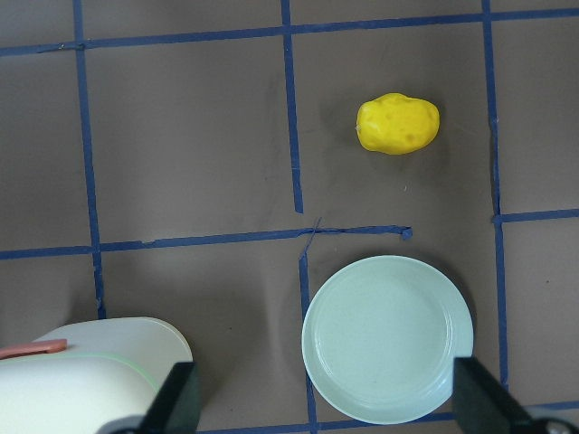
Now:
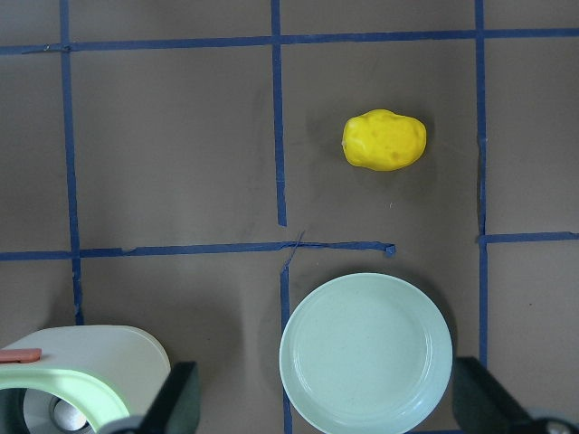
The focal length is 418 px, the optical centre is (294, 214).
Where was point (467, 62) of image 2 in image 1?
[475, 45]
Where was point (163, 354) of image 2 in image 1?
[185, 344]
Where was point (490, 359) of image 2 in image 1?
[510, 338]
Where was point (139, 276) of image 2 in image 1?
[160, 268]
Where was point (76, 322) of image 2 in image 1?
[98, 316]
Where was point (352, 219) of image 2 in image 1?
[368, 203]
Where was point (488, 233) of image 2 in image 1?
[503, 213]
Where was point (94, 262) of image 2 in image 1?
[115, 256]
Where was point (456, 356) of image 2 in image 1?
[476, 336]
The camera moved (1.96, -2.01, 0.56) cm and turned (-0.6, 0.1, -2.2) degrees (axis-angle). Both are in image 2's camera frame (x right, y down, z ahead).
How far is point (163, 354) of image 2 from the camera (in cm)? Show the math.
Same point in image 1: (185, 344)
Lens distortion: small
Corrected for the turn = (185, 344) rotated by (0.6, -0.1, 2.2) degrees = (180, 335)
Disparity in y = 335 - 354 = -19 px
Pixels from centre = 335 - 214 = 121 px
Depth = (focal length · move down - pixels from centre · move ahead) / disparity = (418 · (-2.01) - 121 · 0.56) / (-19) = (-840.18 - 67.76) / (-19) = -907.94 / (-19) = 47.8 cm
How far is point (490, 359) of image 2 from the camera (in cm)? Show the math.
Same point in image 1: (510, 338)
Lens distortion: small
Corrected for the turn = (510, 338) rotated by (0.6, -0.1, 2.2) degrees = (504, 341)
Disparity in y = 341 - 359 = -18 px
Pixels from centre = 341 - 214 = 127 px
Depth = (focal length · move down - pixels from centre · move ahead) / disparity = (418 · (-2.01) - 127 · 0.56) / (-18) = (-840.18 - 71.12) / (-18) = -911.3 / (-18) = 50.6 cm
